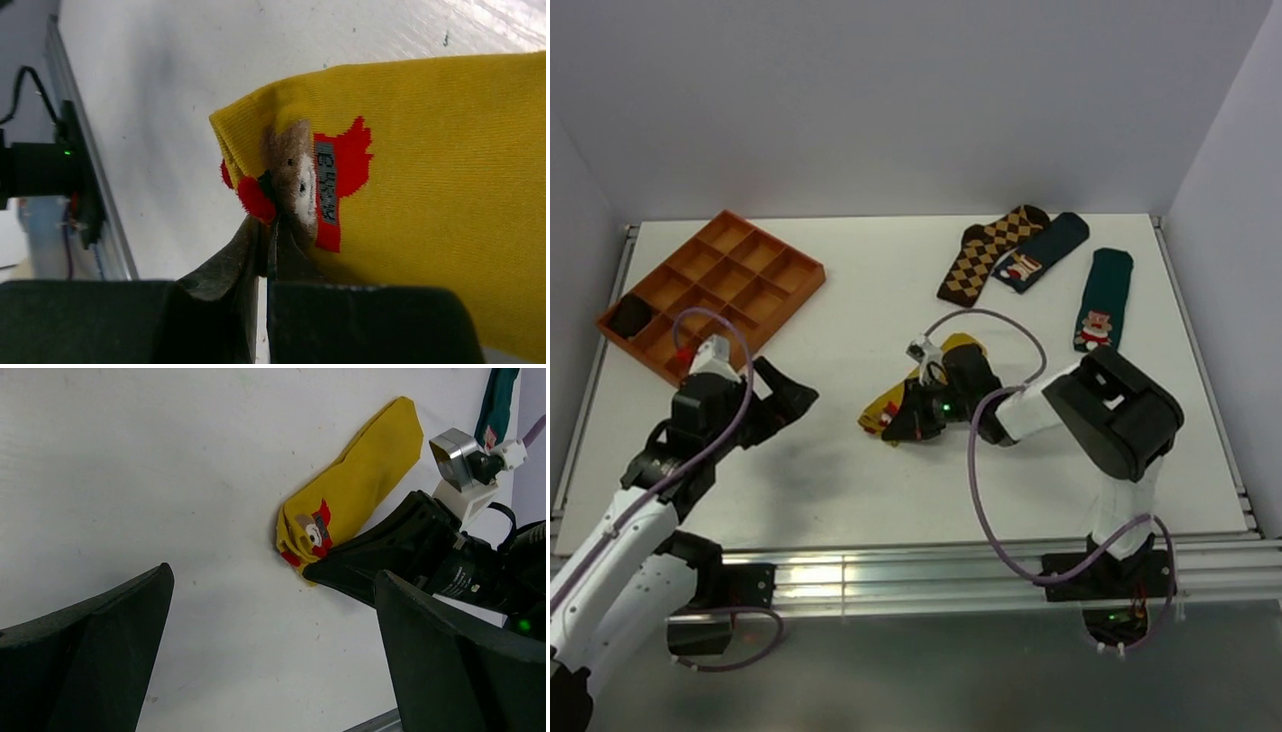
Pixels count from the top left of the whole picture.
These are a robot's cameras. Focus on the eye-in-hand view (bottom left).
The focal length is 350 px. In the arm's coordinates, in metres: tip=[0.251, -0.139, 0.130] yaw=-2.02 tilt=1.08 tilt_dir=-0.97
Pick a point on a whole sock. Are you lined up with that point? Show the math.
Whole sock: pixel (361, 483)
Going straight down, the gripper lands at: (157, 557)
Gap right in the image: about 0.206 m
Gap up in the image: about 0.069 m
Image right, in the arm's axes = (cos(yaw), sin(yaw)) = (cos(-2.02), sin(-2.02)) = (-0.434, -0.901)
Image up, in the arm's axes = (-sin(yaw), cos(yaw)) = (0.901, -0.434)
Move = gap right * image right + gap up * image up = 0.206 * (-0.434, -0.901) + 0.069 * (0.901, -0.434) = (-0.027, -0.216) m
New position = tip + move = (0.251, -0.139) + (-0.027, -0.216) = (0.224, -0.355) m
Length of the move = sqrt((-0.027)^2 + (-0.216)^2) = 0.218 m
Lined up (within 0.02 m)? 0.218 >= 0.02, so no
